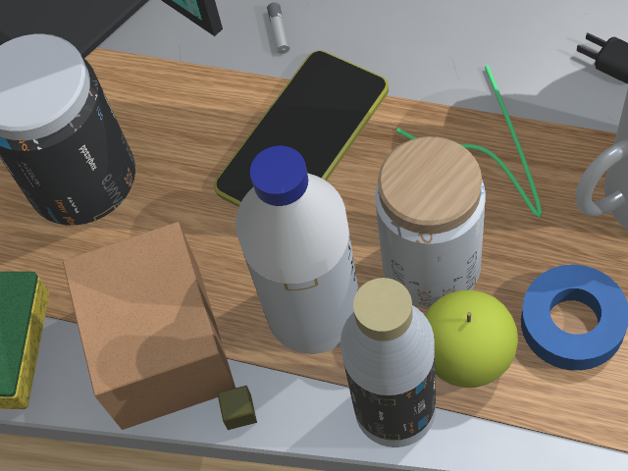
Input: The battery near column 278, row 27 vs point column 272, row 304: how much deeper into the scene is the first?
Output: around 17.7 cm
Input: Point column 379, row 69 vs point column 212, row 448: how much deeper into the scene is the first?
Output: around 12.2 cm
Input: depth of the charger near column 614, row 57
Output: around 79.6 cm
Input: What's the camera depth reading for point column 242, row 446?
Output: around 70.7 cm
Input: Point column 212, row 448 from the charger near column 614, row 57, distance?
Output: around 39.5 cm
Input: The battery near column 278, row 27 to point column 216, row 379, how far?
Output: around 29.7 cm
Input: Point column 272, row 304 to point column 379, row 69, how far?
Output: around 24.5 cm
